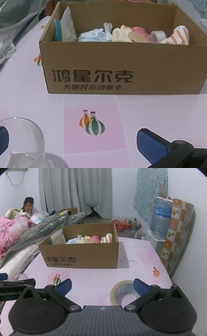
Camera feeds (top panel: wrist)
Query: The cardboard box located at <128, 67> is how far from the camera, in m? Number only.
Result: 0.324
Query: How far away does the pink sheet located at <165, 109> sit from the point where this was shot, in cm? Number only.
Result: 34.6
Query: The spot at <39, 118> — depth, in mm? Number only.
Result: 313
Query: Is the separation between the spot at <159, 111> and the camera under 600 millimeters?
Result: yes
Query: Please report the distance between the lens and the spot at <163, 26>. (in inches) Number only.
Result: 19.6
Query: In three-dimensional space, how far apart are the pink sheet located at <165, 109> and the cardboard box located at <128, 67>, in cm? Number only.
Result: 10.4
